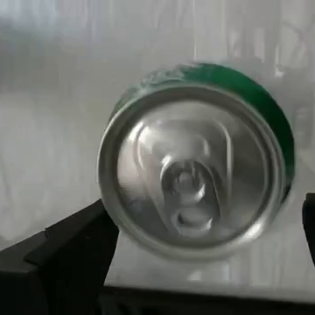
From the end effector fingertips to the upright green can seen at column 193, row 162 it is 3.6 cm.
